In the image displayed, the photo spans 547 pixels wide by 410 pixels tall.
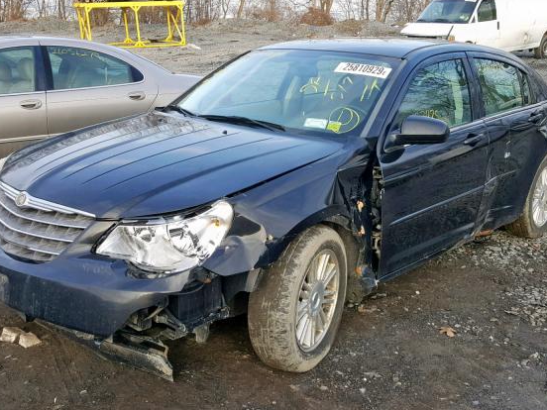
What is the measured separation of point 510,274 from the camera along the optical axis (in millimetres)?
5036

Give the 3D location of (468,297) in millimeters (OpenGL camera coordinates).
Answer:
(1325, -630, -4608)

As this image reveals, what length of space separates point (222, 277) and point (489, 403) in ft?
4.88

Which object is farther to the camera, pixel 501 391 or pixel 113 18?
pixel 113 18

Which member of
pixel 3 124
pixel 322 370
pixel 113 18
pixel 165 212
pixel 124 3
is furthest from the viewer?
pixel 113 18

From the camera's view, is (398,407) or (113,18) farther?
(113,18)

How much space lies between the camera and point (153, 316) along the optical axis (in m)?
2.97

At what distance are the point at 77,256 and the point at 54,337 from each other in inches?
39.2

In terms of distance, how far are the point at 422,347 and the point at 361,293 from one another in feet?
1.52

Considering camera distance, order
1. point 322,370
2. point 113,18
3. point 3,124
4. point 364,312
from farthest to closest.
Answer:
point 113,18
point 3,124
point 364,312
point 322,370

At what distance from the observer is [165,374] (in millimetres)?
3027

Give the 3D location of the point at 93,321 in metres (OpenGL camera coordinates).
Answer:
(-0.78, -0.50, -2.92)

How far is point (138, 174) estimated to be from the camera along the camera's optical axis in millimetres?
3277

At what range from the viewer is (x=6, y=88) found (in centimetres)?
638

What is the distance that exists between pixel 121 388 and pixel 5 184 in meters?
1.23

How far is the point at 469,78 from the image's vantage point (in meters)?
4.72

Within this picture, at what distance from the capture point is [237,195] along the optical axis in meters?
3.13

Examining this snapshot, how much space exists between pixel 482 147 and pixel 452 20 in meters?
14.7

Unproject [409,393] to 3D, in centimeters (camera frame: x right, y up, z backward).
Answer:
(69, -95, -341)

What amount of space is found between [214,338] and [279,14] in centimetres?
3024

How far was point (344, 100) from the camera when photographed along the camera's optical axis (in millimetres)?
4101

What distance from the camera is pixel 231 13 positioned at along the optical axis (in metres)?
33.4

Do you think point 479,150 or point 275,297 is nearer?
point 275,297
